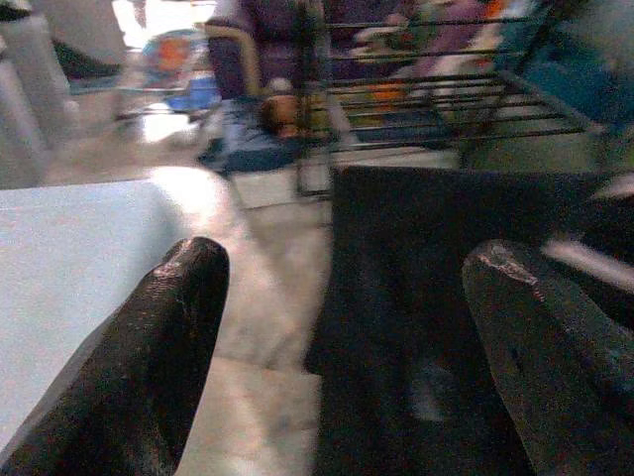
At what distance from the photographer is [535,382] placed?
72 millimetres

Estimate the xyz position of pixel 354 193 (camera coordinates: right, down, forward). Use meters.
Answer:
(0.029, -0.038, 0.350)

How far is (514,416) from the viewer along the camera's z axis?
8.1 centimetres

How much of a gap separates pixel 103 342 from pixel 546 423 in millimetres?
75

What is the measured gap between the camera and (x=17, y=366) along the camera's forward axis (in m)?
0.16

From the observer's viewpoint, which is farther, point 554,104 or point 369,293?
point 554,104

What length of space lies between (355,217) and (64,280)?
22.9 centimetres

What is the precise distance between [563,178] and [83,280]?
0.27 meters

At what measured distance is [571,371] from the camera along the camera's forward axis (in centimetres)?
6.3

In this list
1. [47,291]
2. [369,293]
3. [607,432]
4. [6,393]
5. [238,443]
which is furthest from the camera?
[238,443]

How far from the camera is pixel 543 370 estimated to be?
70 millimetres

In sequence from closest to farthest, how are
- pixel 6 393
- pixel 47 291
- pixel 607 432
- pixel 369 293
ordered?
pixel 607 432, pixel 6 393, pixel 47 291, pixel 369 293

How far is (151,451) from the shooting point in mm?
64

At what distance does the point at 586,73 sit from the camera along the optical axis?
1.01 metres

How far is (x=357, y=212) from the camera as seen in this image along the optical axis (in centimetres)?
35.6

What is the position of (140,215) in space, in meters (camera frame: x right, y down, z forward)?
(-0.109, -0.014, 0.243)

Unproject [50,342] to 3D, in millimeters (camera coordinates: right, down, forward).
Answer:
(-115, 44, 171)

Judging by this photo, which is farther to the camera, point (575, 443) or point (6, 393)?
point (6, 393)

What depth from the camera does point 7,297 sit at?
0.19 m

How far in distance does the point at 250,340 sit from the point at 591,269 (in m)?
0.96

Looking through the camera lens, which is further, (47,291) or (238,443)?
(238,443)

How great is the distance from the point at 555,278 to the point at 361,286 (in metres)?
0.32
